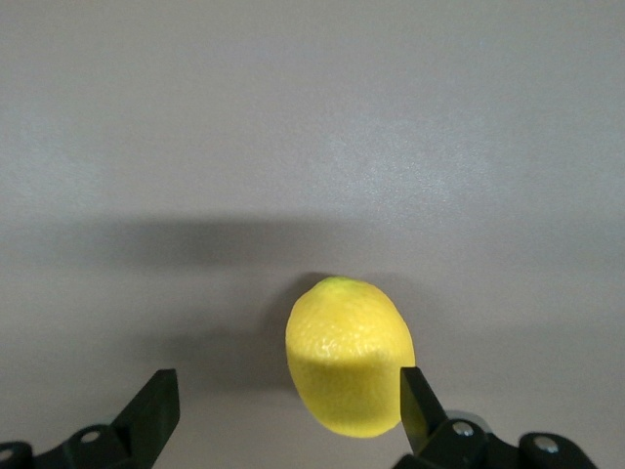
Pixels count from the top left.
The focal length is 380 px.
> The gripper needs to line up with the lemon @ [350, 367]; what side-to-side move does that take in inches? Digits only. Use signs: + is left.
-1.1
